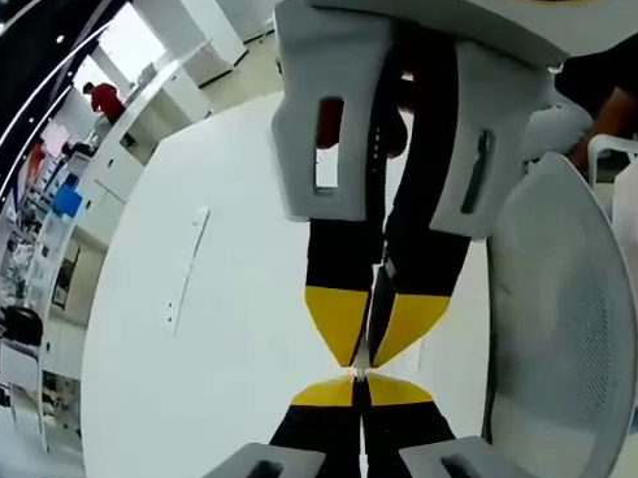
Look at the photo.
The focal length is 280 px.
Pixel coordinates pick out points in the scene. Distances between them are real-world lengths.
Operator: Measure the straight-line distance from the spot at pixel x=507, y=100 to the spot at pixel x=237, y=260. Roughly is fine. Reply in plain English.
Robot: Straight-line distance, the spot at pixel x=507, y=100 to the spot at pixel x=237, y=260: 51 cm.
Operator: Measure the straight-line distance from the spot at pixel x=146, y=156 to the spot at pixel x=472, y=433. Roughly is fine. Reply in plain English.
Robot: Straight-line distance, the spot at pixel x=146, y=156 to the spot at pixel x=472, y=433: 360 cm.
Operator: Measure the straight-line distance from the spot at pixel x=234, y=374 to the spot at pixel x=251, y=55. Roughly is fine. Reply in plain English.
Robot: Straight-line distance, the spot at pixel x=234, y=374 to the spot at pixel x=251, y=55: 448 cm.
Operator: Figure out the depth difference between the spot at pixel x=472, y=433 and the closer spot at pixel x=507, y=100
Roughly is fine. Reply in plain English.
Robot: The camera's distance to the spot at pixel x=472, y=433 is greater than its distance to the spot at pixel x=507, y=100 by 18 cm.
